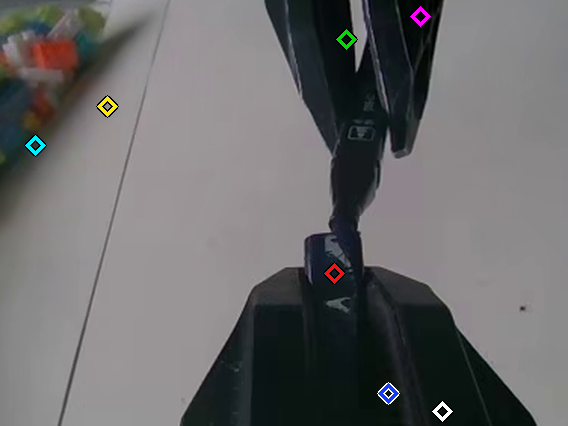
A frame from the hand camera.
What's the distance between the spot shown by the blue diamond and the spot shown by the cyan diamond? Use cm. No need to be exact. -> 41 cm
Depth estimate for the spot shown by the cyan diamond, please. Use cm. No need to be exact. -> 43 cm
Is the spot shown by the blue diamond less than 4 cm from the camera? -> no
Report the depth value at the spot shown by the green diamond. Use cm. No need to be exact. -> 13 cm
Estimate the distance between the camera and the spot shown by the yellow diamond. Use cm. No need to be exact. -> 42 cm
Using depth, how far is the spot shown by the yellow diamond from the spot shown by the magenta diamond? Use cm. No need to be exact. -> 34 cm
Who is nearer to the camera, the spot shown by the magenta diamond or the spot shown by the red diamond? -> the spot shown by the red diamond
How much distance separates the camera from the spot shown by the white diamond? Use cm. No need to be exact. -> 6 cm
